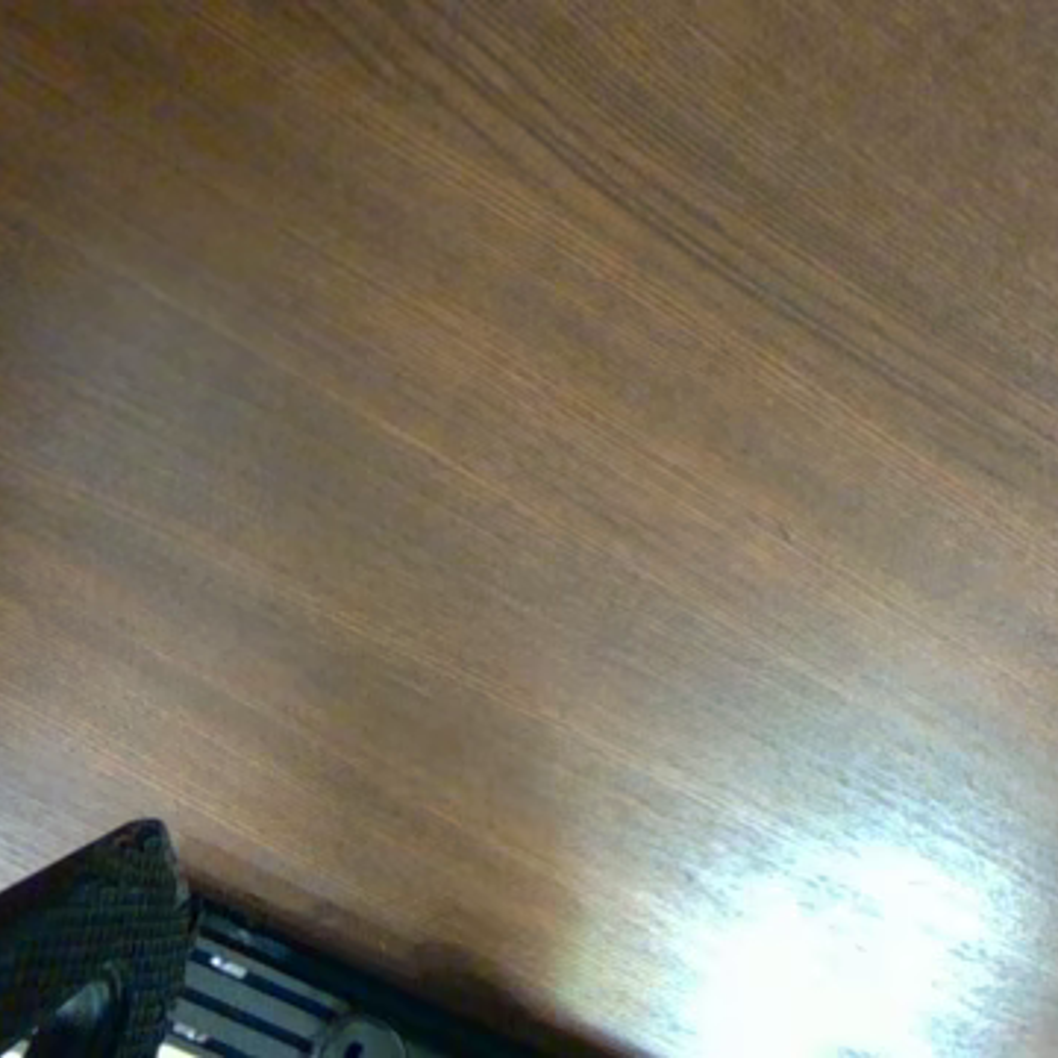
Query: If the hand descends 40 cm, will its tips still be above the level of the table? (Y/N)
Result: N
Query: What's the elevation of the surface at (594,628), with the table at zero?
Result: 0.0 cm
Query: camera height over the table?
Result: 34.1 cm
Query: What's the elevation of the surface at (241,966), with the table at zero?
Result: 1.8 cm
